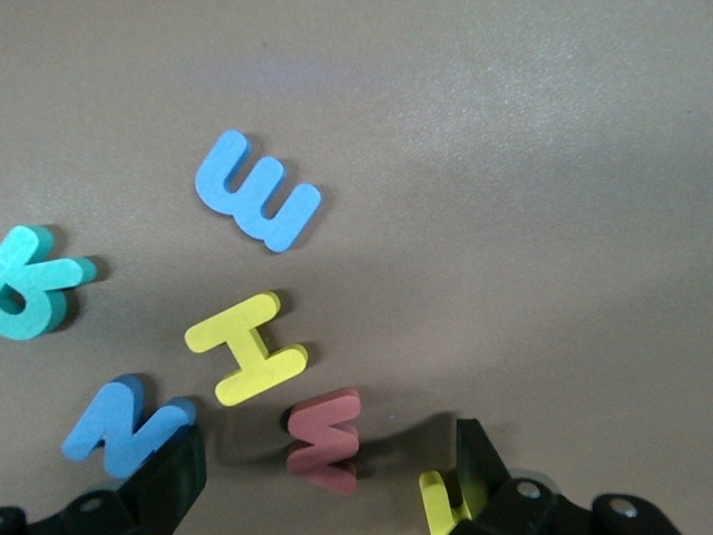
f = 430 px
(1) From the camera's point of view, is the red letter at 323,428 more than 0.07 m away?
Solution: yes
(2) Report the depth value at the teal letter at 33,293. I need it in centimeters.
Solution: 13.6 cm
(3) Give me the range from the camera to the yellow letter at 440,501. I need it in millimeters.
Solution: 149 mm
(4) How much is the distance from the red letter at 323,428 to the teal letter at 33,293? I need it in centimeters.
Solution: 10.3 cm
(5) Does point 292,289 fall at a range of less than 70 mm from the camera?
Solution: no
